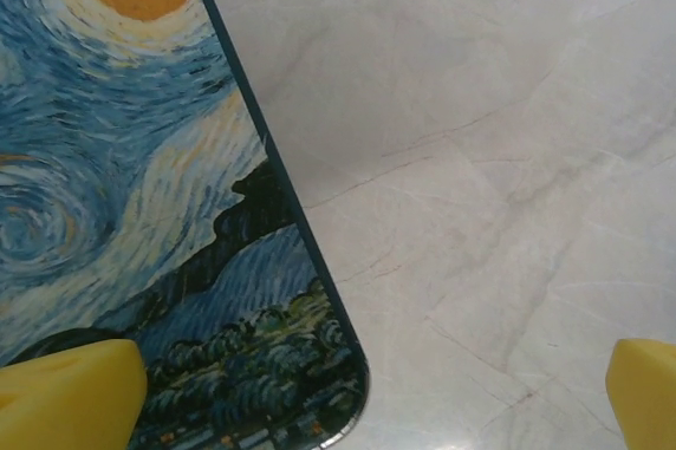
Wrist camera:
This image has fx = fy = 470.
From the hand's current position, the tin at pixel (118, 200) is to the left.
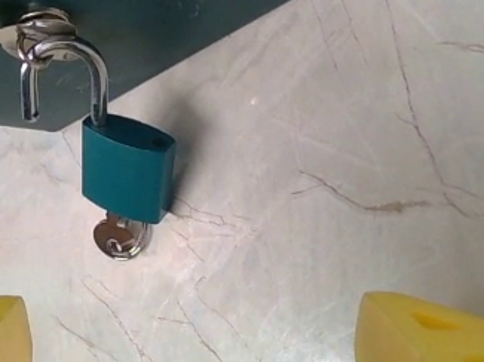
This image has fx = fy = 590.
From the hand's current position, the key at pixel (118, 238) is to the left.
